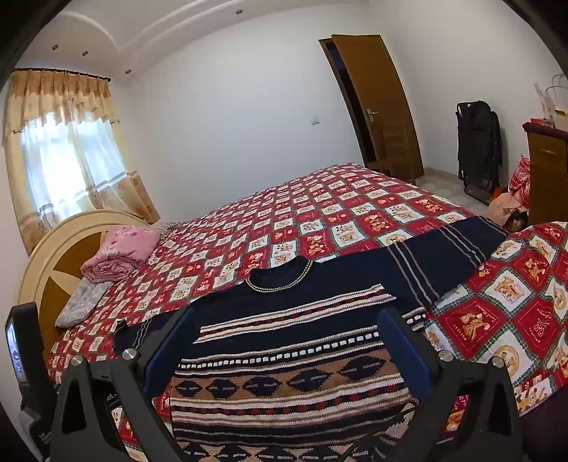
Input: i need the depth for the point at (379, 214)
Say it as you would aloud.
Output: two feet
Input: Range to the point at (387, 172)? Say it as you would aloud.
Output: seven feet
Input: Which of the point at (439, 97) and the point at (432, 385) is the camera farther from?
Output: the point at (439, 97)
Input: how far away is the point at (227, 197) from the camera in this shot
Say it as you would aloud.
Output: eight feet
